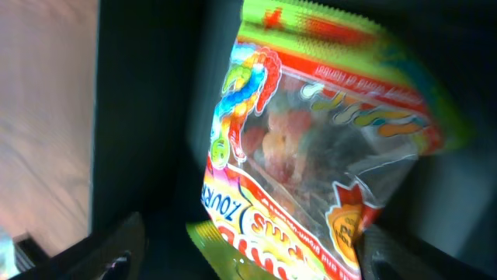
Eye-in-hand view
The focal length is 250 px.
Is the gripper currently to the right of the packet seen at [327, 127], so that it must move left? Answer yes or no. no
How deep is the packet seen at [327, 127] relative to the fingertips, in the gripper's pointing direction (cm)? 3.0 cm
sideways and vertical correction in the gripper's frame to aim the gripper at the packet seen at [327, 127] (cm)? 3.5 cm to the right, 3.0 cm up
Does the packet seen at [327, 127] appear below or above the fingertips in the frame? above
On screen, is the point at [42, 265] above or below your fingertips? below
